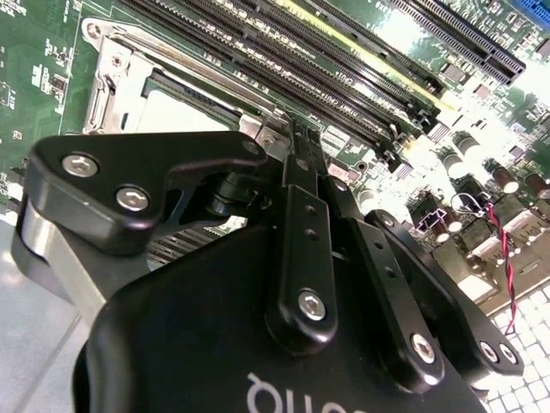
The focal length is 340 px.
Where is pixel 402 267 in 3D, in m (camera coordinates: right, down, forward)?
(0.043, 0.021, 0.113)

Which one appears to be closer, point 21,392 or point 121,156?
point 121,156

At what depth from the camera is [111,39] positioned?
0.437 feet

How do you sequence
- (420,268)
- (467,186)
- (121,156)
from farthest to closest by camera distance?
(467,186), (420,268), (121,156)

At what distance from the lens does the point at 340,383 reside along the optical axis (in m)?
0.07

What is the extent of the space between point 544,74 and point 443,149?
4.5cm

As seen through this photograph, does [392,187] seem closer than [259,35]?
No

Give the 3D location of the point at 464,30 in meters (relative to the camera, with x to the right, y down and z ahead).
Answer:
(0.067, -0.061, 0.118)

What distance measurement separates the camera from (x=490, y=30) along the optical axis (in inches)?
4.94

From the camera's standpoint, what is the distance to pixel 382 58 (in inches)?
5.19

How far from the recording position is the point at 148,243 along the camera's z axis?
7.8 cm

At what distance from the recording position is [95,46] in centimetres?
13.8

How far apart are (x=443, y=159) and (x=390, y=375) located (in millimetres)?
117

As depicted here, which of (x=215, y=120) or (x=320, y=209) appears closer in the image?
(x=320, y=209)

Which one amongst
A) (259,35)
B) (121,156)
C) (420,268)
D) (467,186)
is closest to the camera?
(121,156)

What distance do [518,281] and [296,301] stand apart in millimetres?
141

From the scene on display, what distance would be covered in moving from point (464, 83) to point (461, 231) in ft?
0.26

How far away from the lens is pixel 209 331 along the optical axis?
62 millimetres

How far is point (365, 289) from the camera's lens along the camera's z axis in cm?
8.8

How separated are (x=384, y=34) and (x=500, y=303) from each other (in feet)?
0.44

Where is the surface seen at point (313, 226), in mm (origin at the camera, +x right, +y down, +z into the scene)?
(11, 6, 93)

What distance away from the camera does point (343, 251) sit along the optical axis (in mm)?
104
